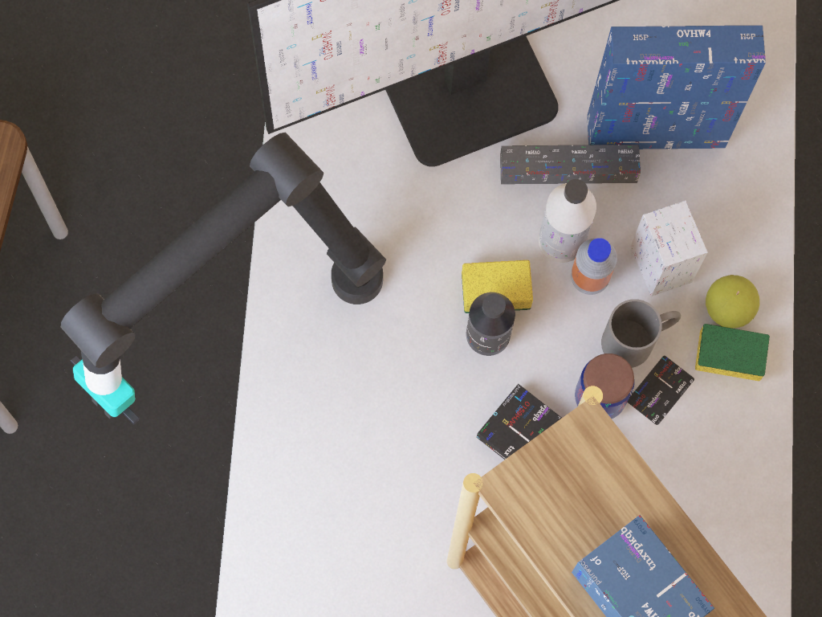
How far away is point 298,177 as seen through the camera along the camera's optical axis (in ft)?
6.444

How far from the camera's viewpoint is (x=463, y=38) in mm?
2451

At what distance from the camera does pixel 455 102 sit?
263.9 centimetres

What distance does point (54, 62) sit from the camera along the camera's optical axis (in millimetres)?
3566

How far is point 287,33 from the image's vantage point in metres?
2.221

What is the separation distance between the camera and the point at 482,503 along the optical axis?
2.479 meters

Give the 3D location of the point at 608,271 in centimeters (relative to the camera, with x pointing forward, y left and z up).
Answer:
(249.0, -26.7, 5.0)

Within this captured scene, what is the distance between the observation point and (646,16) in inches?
106.10

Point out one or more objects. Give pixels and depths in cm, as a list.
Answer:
- bottle [567, 221]: 243.9 cm
- mug [635, 330]: 254.9 cm

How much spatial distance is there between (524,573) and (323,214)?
1.594 ft

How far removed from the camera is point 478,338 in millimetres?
2476

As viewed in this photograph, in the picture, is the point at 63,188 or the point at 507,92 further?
the point at 63,188

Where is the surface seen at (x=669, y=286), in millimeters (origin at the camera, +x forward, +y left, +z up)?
(2550, -356, 30)

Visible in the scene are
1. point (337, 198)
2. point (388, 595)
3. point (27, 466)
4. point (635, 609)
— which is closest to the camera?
point (635, 609)

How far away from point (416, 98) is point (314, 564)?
0.681 meters

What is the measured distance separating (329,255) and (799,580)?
1.281m

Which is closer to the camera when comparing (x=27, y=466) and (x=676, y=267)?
(x=676, y=267)

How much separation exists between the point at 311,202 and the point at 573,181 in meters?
0.464
